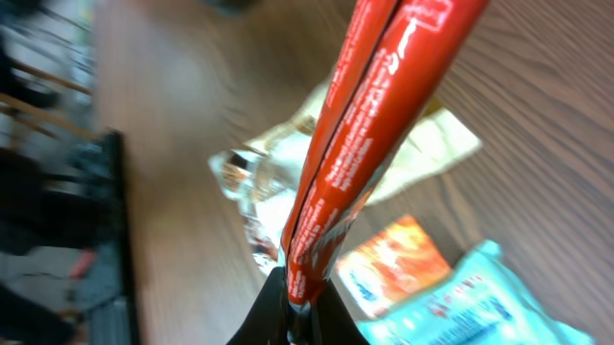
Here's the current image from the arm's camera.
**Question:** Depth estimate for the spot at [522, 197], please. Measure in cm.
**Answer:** Approx. 24.2 cm.

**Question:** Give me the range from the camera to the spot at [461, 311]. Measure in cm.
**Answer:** Approx. 21.5 cm.

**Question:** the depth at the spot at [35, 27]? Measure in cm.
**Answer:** Approx. 262.2 cm.

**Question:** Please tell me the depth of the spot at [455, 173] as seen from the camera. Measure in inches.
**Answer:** Approx. 10.5 in.

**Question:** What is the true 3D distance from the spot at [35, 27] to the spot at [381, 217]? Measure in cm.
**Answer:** Approx. 355.1 cm.

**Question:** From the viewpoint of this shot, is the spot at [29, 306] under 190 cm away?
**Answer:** Yes.

